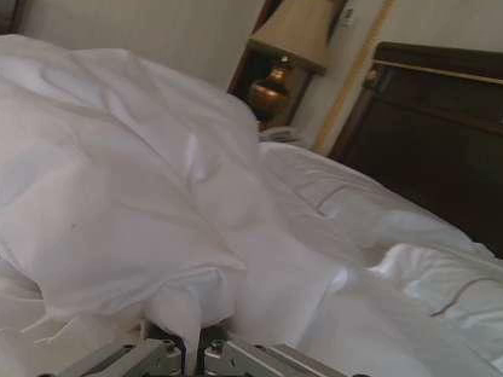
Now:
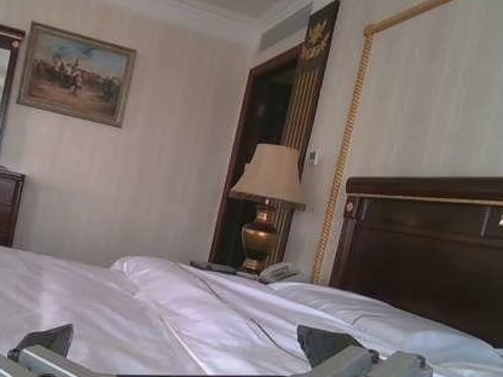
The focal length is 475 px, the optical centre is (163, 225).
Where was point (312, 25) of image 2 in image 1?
out of view
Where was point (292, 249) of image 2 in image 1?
[301, 115]
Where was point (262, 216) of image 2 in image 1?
[277, 74]
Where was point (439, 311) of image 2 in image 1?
[429, 198]
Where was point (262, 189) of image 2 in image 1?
[284, 41]
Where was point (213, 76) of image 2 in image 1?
out of view
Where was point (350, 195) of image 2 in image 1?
[376, 62]
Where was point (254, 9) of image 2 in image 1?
out of view
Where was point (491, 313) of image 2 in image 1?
[481, 207]
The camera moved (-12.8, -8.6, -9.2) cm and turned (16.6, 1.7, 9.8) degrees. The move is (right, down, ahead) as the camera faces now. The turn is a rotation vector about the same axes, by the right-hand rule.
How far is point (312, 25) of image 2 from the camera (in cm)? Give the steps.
In image 1: out of view, so can't triangulate
Estimated depth ≈ 299.0 cm
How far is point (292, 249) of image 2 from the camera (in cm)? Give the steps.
In image 1: (301, 115)
Lens distortion: small
Without the rotation = (301, 115) rotated by (-16.6, -1.7, -9.8) degrees = (274, 234)
Disparity in x = 274 − 292 = -18 px
Pixels from centre = 274 − 163 = 111 px
Depth = (focal length × move right − pixels from centre × move ahead) ÷ disparity = (475 × (-12.8) − 111 × (-9.2)) ÷ (-18) = (-6080 − (-1021.2)) ÷ (-18) = -5058.8 ÷ (-18) = 281.0 cm
